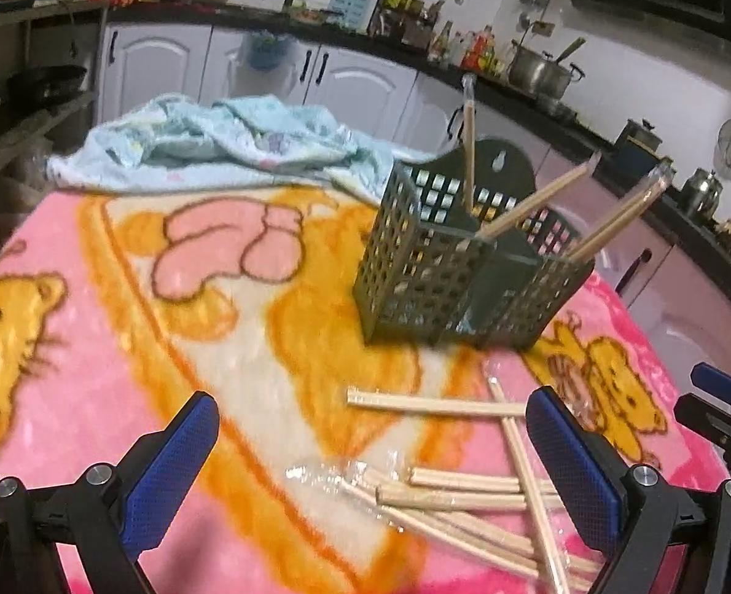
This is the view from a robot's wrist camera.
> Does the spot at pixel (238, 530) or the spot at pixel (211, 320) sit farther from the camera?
the spot at pixel (211, 320)
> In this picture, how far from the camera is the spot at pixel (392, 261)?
25.7 cm
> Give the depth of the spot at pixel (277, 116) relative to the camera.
50.6 cm
